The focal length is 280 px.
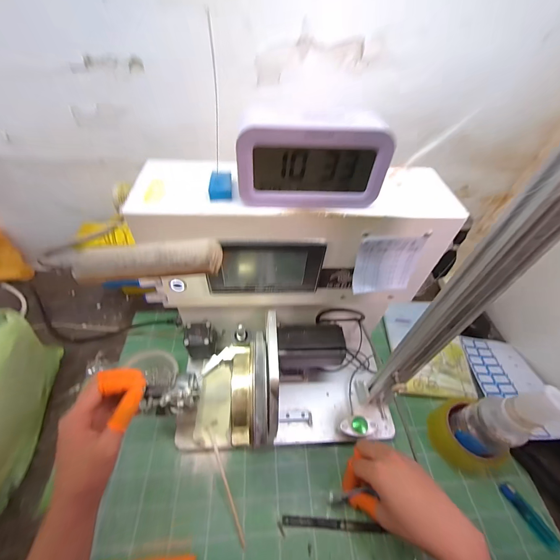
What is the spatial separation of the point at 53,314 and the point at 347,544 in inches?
25.94

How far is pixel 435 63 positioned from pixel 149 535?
0.771 metres

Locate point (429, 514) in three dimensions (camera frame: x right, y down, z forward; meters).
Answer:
(0.161, 0.253, 0.298)

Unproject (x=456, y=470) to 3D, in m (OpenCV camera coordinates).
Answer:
(0.275, 0.297, 0.430)

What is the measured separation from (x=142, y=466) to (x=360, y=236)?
1.480 feet

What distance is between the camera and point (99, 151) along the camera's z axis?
47.2 centimetres

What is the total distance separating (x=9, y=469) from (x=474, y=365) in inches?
30.54

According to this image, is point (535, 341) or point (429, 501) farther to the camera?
point (535, 341)

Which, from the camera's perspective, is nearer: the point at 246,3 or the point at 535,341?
the point at 246,3

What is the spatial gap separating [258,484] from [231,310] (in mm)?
262

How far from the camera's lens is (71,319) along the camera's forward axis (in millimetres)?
566

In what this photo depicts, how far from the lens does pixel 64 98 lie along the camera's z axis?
412 millimetres

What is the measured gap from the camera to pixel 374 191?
0.270 meters

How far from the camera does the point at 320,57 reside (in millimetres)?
404

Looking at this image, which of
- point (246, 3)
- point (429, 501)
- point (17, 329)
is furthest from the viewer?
point (17, 329)

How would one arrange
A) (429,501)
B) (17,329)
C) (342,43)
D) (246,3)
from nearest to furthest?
(429,501) < (246,3) < (342,43) < (17,329)

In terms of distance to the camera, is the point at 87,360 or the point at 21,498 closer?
the point at 21,498

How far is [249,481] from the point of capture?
0.408 meters

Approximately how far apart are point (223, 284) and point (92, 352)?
1.196 ft

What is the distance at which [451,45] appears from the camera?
39.2 cm

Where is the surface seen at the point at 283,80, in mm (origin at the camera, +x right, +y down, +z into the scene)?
(5, -305, 422)

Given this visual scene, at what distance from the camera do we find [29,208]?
0.554 m

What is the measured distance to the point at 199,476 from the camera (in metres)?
0.407
